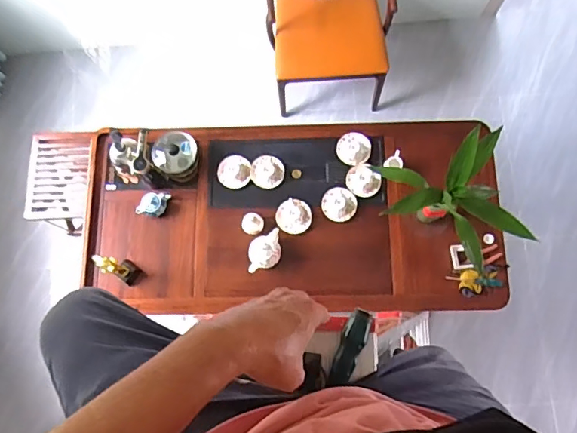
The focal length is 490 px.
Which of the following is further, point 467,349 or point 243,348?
point 467,349

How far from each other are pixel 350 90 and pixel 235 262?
1.272m

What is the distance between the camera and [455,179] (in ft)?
4.702

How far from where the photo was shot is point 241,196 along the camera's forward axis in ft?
6.127

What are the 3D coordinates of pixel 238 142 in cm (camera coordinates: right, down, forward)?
(-19.4, -28.9, 190.0)

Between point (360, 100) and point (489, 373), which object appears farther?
point (360, 100)

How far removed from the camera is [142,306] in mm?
1772

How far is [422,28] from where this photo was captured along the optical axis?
8.430 ft

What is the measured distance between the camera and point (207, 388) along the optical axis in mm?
373

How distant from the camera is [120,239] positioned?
187.0 cm

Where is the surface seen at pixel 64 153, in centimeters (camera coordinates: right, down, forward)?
(-109.9, -30.9, 239.2)

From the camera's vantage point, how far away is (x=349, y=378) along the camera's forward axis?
545 millimetres

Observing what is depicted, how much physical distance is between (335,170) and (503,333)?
1.229 m

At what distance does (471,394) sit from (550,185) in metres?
2.185

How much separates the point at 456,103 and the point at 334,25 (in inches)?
32.24

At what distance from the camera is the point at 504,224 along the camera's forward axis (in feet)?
4.901

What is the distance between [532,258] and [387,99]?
3.571ft

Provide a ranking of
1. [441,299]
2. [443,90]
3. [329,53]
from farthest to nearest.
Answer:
1. [443,90]
2. [329,53]
3. [441,299]

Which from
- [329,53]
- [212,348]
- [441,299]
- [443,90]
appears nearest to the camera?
[212,348]

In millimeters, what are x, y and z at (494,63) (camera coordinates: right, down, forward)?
(1071, -794, 2535)

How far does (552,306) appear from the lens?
2.304m

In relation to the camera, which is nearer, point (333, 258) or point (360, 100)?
point (333, 258)

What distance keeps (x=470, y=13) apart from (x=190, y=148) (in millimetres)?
1703
